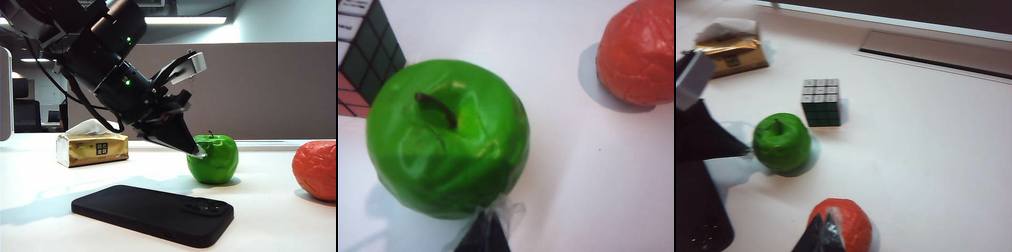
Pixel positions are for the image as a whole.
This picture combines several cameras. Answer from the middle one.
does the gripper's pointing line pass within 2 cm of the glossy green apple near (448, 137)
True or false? false
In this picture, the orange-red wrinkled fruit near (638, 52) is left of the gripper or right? Right.
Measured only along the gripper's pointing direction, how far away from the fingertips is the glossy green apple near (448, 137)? About 0.018 m.
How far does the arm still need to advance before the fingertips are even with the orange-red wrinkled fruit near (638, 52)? Roughly 0.085 m ahead of the tips.
